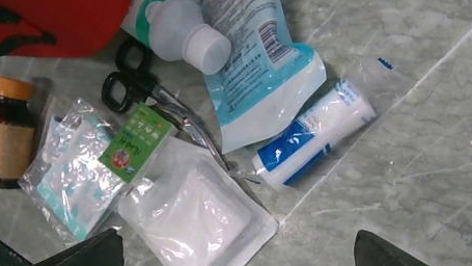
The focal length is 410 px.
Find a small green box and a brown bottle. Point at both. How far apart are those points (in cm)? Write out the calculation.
Small green box: pixel (126, 156), depth ≈ 31.7 cm
Brown bottle: pixel (6, 122), depth ≈ 36.1 cm
Offset in the image plane ≈ 12.6 cm
Depth offset = 36.1 − 31.7 = 4.4 cm
Total distance = √(offset in the image plane² + depth offset²) = √(12.6² + 4.4²) = 13.3 cm
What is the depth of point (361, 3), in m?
0.266
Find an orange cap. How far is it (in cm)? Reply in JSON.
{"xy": [10, 88], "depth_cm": 36.4}
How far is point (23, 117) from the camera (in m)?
0.377
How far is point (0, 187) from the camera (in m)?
0.370
